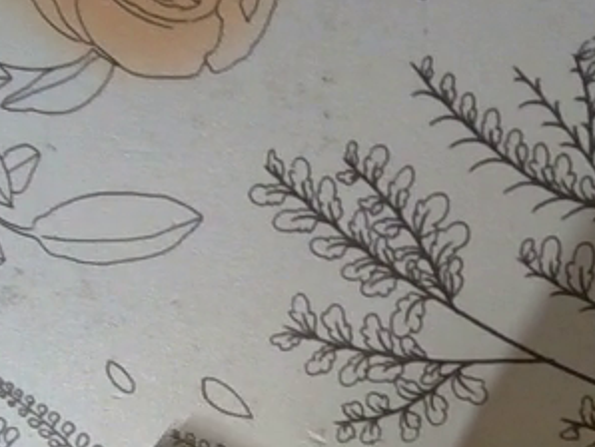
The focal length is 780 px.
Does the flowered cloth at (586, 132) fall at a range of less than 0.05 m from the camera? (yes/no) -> no
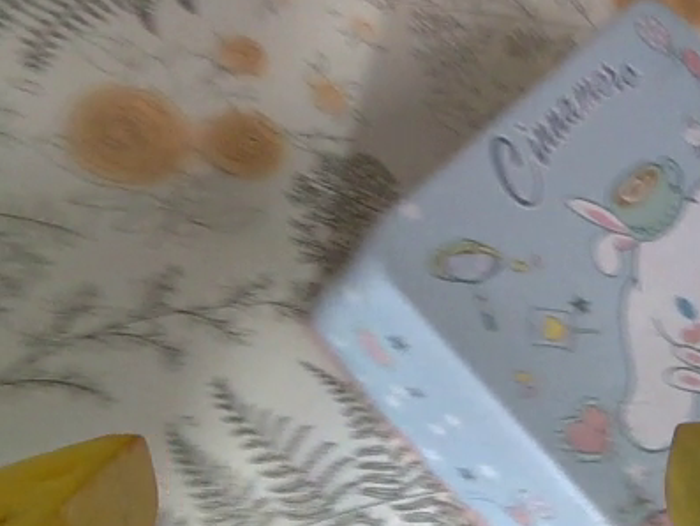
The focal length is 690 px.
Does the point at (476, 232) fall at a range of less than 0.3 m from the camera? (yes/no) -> yes
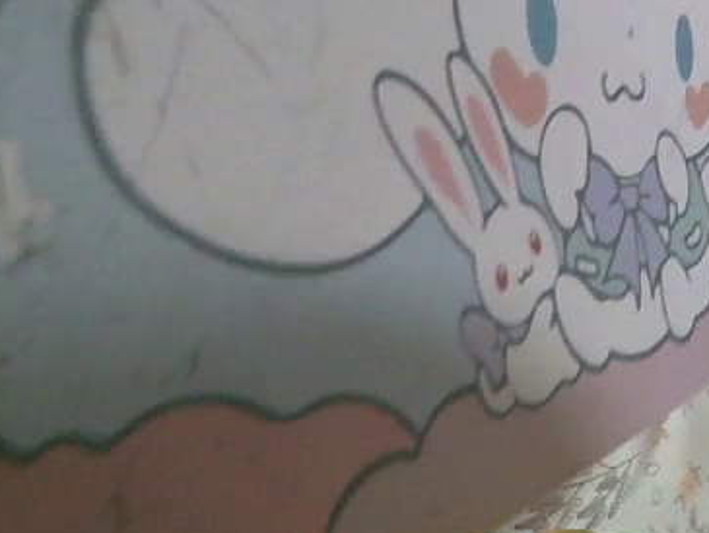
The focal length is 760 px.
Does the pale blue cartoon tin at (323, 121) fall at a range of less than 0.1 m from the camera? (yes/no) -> yes
